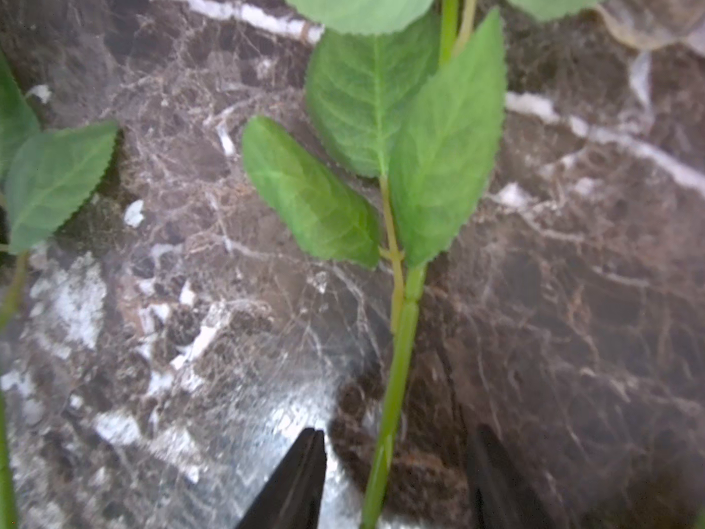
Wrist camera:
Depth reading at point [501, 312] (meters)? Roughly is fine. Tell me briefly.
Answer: About 0.10 meters.
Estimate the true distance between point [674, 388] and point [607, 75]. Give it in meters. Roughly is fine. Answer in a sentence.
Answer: I'd say 0.08 meters.
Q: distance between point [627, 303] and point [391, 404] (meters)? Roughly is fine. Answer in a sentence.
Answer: I'd say 0.07 meters.
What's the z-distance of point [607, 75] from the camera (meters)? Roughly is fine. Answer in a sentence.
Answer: I'd say 0.09 meters.
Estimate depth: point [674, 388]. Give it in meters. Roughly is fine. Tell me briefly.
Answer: Somewhere near 0.08 meters.
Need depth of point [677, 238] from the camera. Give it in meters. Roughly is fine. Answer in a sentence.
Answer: The camera is 0.08 meters from point [677, 238].
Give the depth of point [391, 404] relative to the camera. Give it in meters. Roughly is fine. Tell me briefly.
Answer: About 0.10 meters.
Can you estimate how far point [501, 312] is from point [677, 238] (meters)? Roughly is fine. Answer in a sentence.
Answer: They're about 0.05 meters apart.
